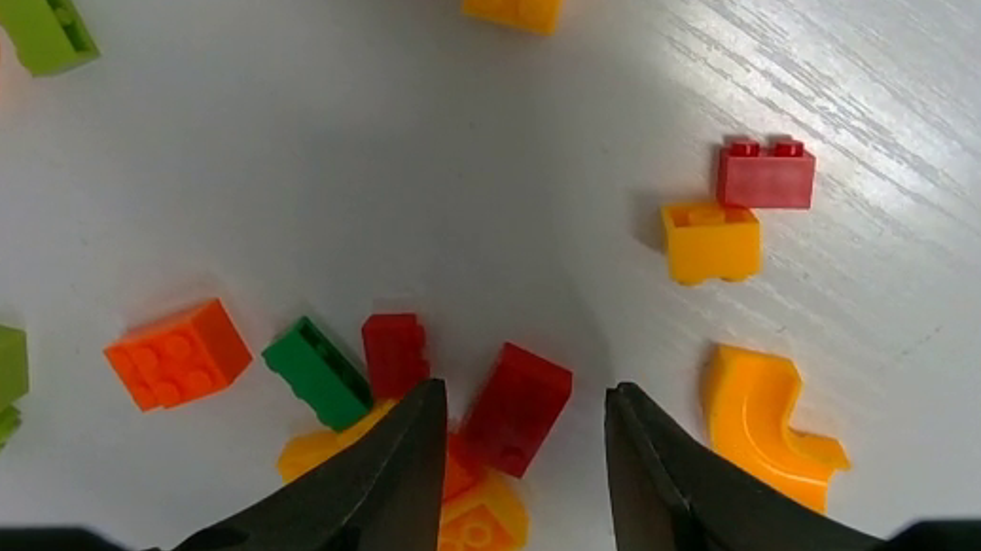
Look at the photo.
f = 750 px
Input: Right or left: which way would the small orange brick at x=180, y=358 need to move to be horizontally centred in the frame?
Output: right
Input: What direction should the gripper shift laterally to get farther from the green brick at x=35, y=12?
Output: right
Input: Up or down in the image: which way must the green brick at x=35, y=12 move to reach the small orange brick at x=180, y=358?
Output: down
